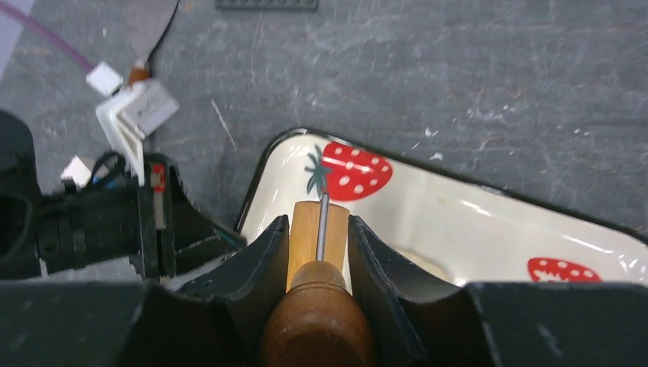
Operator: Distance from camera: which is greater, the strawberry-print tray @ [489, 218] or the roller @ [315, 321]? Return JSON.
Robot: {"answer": "strawberry-print tray"}
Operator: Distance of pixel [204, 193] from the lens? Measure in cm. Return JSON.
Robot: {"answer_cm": 36.4}
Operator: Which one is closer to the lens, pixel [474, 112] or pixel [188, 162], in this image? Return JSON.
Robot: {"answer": "pixel [474, 112]"}
